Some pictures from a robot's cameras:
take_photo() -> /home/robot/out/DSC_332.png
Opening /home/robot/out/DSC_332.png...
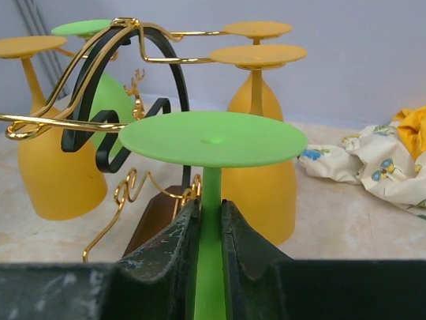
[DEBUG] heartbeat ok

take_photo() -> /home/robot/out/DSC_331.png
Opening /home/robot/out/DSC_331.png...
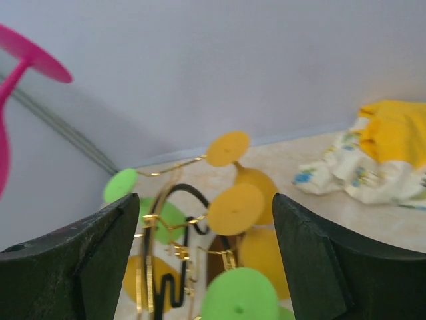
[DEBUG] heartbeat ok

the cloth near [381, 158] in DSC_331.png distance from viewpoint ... 455 millimeters
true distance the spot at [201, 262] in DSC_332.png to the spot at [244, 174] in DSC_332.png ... 142 millimeters
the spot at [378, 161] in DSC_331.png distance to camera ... 460 millimeters
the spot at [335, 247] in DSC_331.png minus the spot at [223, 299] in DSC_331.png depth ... -168 millimeters
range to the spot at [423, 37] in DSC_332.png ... 507 millimeters
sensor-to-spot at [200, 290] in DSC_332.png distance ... 128 millimeters
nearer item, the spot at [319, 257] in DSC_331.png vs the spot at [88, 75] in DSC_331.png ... the spot at [319, 257] in DSC_331.png
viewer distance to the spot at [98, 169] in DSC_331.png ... 1039 millimeters
